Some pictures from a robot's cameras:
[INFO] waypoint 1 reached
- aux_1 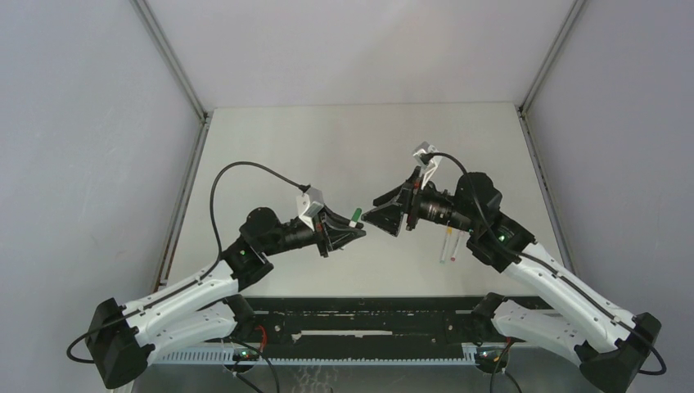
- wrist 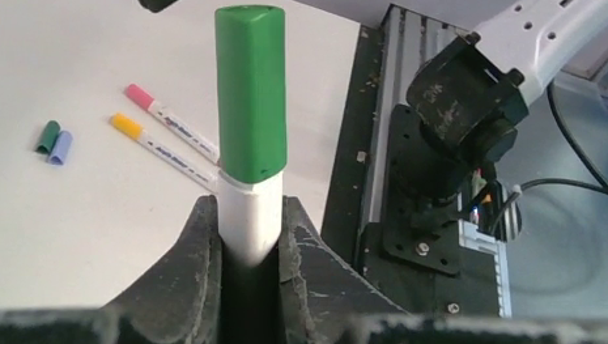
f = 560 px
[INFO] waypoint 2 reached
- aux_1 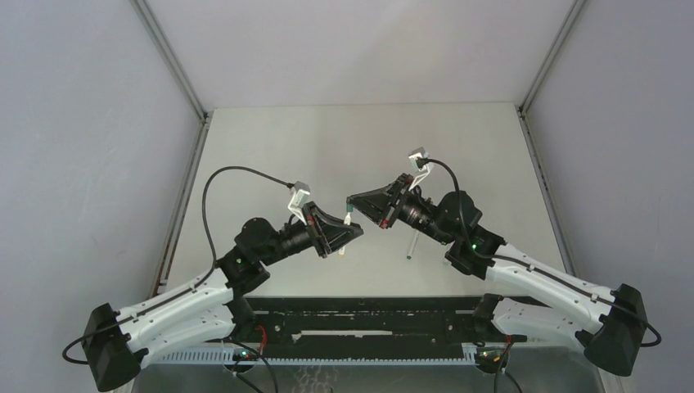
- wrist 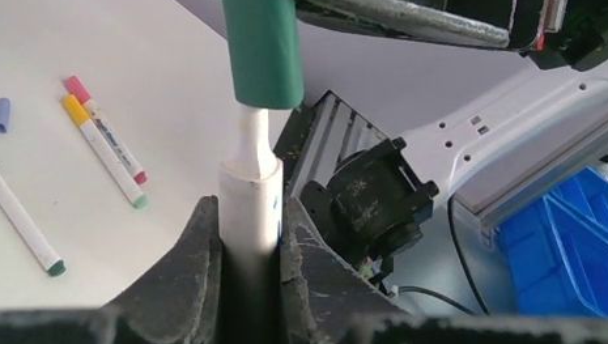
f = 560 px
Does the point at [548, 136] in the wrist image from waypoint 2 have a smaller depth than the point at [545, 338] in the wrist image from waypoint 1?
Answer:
no
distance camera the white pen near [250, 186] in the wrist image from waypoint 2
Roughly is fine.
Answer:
10 cm
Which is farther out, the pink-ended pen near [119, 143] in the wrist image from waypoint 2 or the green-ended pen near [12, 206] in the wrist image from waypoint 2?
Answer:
the pink-ended pen
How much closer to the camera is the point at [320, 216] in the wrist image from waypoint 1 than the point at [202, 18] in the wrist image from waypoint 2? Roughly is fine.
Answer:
27 cm
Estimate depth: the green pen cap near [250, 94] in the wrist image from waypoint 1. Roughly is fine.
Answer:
10 cm
